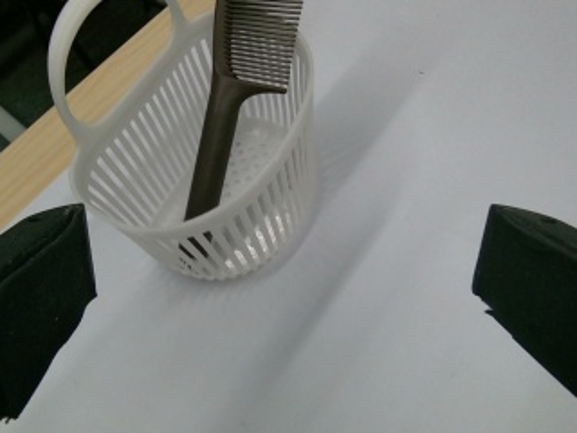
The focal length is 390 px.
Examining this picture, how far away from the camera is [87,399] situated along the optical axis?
21.1 cm

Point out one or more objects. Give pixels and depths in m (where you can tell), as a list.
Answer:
- basket (235, 197)
- comb (235, 100): 0.201 m

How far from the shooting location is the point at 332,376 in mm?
208

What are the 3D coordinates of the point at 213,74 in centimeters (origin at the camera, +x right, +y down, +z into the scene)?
(-3.9, -7.4, 20.0)

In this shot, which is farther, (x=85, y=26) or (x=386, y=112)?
(x=85, y=26)

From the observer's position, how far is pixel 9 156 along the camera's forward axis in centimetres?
33.7

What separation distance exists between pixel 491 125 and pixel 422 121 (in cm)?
4.4

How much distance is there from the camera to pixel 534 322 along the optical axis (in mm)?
81

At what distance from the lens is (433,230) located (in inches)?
9.56

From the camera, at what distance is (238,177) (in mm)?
270

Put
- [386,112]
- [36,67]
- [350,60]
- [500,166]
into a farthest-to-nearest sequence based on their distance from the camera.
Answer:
1. [36,67]
2. [350,60]
3. [386,112]
4. [500,166]

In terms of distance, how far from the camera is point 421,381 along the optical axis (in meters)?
0.204

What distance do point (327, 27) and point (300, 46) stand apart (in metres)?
0.163

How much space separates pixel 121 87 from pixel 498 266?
36.6cm

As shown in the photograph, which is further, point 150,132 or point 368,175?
point 368,175

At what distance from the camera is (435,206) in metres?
0.250

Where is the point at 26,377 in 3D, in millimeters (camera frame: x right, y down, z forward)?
(-46, 28, 64)

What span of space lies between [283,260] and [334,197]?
5.5 cm
